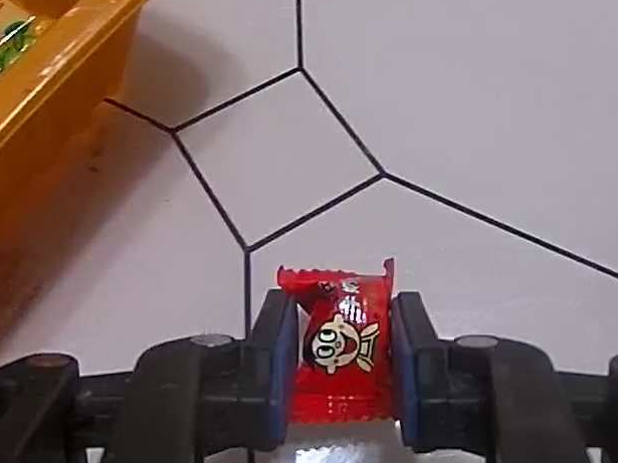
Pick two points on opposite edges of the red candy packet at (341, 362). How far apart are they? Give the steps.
Actual size: about 3.1 cm
Endpoints: (334, 270), (346, 422)
Apparent size = sqrt((346 - 334)^2 + (422 - 270)^2) = 152 px
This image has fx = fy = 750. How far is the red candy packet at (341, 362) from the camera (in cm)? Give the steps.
Depth = focal length * actual size / apparent size = 750 * 3.1 / 152 = 15.3 cm
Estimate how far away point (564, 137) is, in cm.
22.4
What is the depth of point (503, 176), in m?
0.216
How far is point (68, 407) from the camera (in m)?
0.087
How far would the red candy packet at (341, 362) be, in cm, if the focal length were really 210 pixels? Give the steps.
Depth = focal length * actual size / apparent size = 210 * 3.1 / 152 = 4.3 cm
